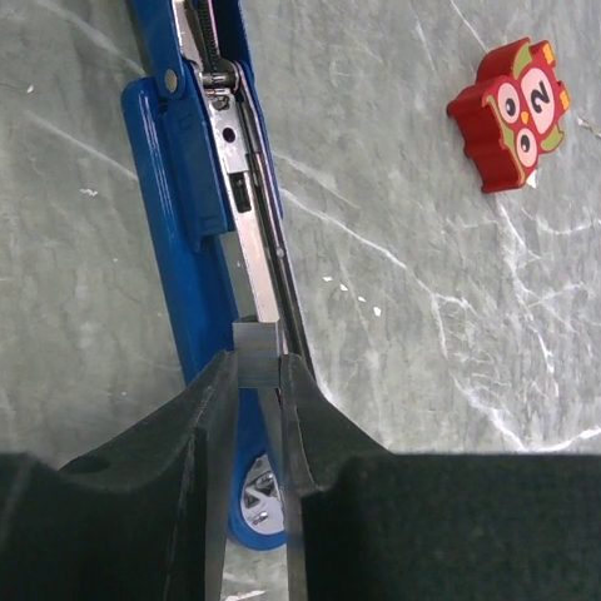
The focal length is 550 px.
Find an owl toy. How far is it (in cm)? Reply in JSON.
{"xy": [508, 109], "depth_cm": 24.2}
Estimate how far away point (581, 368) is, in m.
0.324
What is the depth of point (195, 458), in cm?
7.9
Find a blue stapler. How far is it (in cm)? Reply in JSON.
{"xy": [192, 107], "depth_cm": 14.0}
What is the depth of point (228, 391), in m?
0.120
